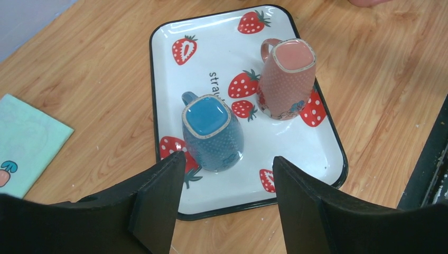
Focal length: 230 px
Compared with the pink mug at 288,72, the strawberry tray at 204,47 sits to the left in the photo.
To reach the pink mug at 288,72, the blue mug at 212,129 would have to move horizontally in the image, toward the right.
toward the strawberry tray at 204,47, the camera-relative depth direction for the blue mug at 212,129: farther
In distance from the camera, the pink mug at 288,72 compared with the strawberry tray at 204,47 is closer.
